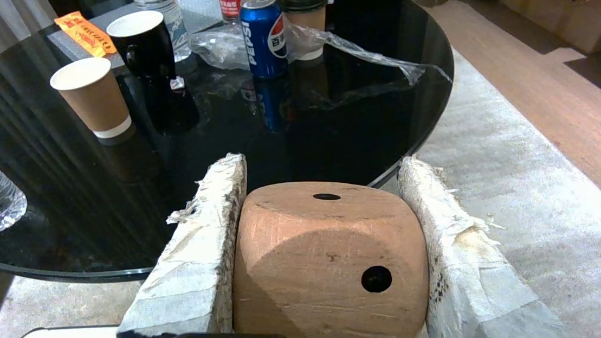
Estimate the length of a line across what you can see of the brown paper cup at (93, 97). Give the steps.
Real size: about 7.1 cm
Endpoints: (77, 113), (115, 79)
Size in pixels = sqrt((115 - 77)^2 + (113 - 79)^2) = 51 px
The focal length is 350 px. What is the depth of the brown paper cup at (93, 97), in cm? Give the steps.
Depth = focal length * real size / size in pixels = 350 * 7.1 / 51 = 48.7 cm
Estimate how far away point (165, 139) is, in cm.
51.0
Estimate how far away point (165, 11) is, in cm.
59.1
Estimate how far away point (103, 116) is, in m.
0.496
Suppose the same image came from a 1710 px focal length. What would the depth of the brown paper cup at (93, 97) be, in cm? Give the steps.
Depth = focal length * real size / size in pixels = 1710 * 7.1 / 51 = 238.1 cm
